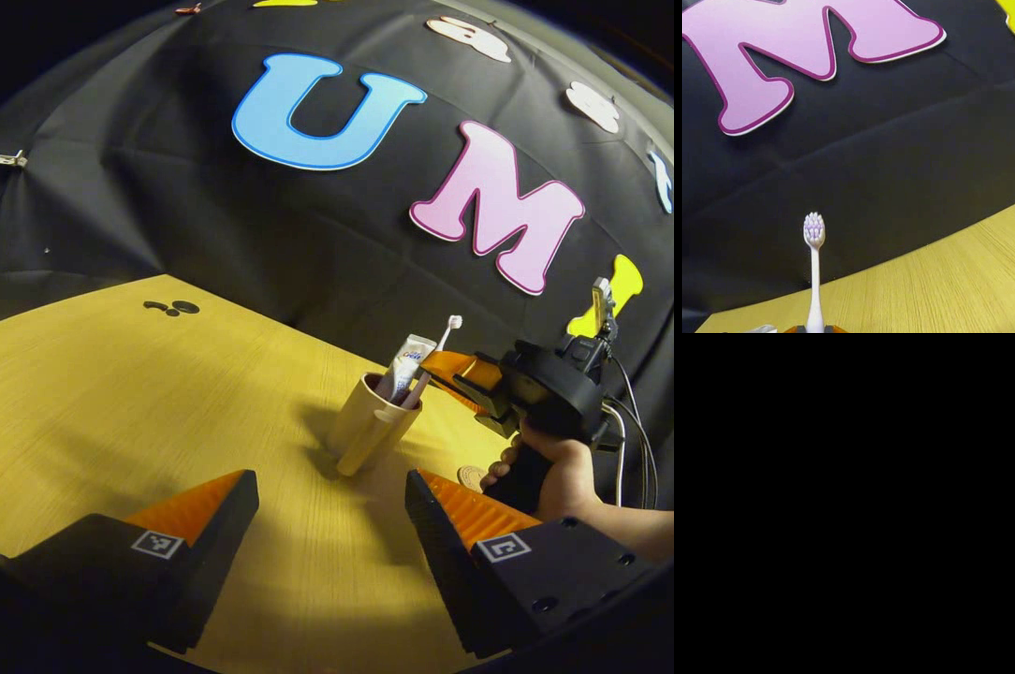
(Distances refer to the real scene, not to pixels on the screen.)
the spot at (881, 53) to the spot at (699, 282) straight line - 0.59 m
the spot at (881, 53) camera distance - 0.33 m
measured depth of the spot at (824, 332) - 0.11 m
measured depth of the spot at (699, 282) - 0.42 m
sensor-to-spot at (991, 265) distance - 0.29 m
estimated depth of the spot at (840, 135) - 0.35 m
